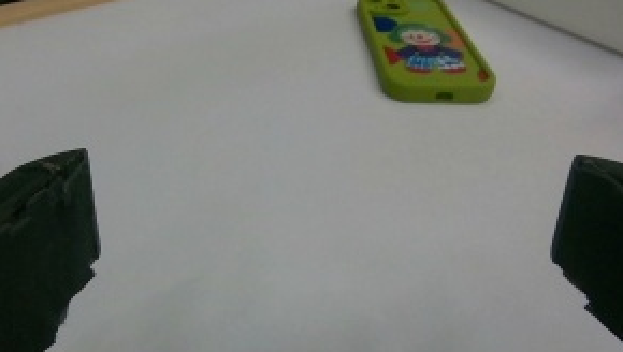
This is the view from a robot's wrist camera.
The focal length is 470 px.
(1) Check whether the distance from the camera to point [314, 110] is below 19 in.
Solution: Yes.
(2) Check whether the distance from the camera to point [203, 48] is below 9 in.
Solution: No.
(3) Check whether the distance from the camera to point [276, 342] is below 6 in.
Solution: No.
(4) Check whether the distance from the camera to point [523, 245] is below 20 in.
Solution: Yes.
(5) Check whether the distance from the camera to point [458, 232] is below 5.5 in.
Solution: No.
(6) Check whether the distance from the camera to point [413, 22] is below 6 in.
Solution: No.
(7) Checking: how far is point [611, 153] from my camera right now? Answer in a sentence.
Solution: Along the camera's viewing axis, point [611, 153] is 11.2 in out.
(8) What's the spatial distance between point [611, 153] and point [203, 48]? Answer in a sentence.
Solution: The real-world distance between point [611, 153] and point [203, 48] is approximately 11.0 in.
